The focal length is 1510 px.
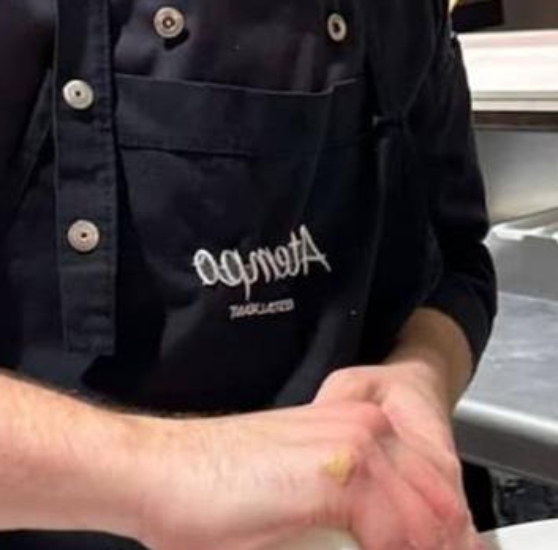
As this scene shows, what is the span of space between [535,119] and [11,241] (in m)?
1.06

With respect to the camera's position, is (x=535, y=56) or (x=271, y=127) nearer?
(x=271, y=127)

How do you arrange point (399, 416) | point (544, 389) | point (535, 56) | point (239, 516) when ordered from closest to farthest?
1. point (239, 516)
2. point (399, 416)
3. point (544, 389)
4. point (535, 56)

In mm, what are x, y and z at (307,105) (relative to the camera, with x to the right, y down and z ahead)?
(17, -102, 896)

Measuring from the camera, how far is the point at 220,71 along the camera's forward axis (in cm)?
86

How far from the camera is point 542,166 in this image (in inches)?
81.5

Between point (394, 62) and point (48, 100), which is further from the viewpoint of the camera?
point (394, 62)

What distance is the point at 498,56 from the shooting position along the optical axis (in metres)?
2.25

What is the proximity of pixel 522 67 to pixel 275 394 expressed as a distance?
1228mm

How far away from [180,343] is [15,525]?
0.68 feet

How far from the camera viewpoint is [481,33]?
260 cm

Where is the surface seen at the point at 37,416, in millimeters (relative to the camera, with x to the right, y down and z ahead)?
(-105, 61, 662)

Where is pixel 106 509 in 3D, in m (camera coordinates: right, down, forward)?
(-0.07, 0.10, 0.66)

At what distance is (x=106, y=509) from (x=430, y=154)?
1.59ft

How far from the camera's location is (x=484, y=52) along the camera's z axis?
7.63ft

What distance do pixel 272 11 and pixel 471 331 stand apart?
290mm

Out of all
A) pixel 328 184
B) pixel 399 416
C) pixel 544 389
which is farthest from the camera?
pixel 544 389

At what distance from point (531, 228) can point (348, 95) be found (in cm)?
99

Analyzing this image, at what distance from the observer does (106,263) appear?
2.70ft

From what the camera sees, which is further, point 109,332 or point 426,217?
point 426,217

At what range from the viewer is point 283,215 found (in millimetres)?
896

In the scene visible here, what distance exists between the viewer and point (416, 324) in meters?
1.02

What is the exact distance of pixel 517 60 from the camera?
2137 millimetres
